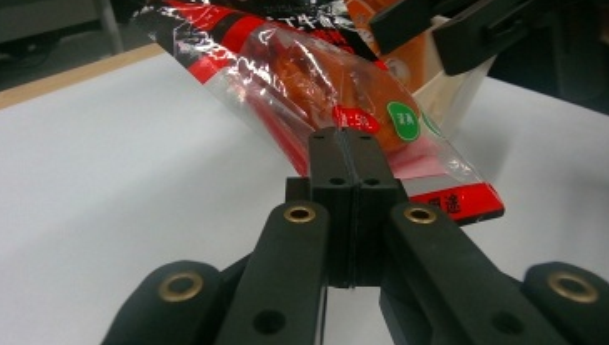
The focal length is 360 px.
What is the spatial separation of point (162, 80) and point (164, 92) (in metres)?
0.03

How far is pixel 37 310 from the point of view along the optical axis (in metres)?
0.20

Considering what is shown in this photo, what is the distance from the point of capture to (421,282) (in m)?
0.06

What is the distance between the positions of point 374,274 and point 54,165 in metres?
0.29

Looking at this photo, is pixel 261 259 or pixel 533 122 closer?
pixel 261 259

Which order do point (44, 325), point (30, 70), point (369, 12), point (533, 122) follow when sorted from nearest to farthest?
point (44, 325), point (369, 12), point (533, 122), point (30, 70)

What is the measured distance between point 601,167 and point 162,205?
1.250 feet

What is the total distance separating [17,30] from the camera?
140.2cm

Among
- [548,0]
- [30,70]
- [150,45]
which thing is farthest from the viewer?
[30,70]

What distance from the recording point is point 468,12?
14.9 cm

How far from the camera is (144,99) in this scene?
0.37 metres

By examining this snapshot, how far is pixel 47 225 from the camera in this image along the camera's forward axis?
0.795 ft

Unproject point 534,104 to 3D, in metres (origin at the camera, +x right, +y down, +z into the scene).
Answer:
(0.265, -0.079, 0.405)

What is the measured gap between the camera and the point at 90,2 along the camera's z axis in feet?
5.02

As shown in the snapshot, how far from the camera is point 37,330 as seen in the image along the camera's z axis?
0.19 m

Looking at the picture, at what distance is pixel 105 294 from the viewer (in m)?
0.21

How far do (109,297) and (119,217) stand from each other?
0.203ft

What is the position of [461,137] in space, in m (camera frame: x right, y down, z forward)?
(0.153, -0.034, 0.346)

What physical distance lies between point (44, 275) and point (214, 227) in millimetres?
99

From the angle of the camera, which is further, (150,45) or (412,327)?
(150,45)

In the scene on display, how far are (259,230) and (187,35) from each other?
15.2 centimetres

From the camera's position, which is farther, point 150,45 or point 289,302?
point 150,45

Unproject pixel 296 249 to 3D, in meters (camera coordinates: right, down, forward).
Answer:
(-0.001, 0.014, 0.066)
